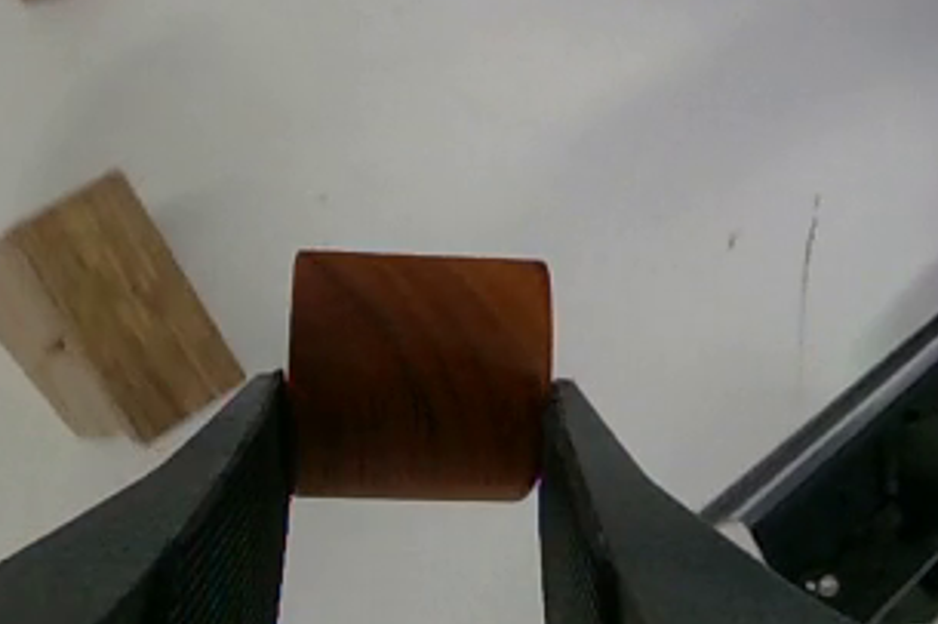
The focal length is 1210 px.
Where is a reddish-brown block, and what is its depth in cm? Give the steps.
Location: (419, 358)
Edge pixels: (290, 372), (548, 381)
Apparent size = sqrt((548 - 290)**2 + (381 - 372)**2) = 258 px
Actual size ~ 3.0 cm
Depth = focal length * actual size / apparent size = 1210 * 3.0 / 258 = 14.1 cm
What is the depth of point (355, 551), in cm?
44.6
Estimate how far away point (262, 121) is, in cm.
44.8
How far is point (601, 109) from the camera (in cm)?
51.8
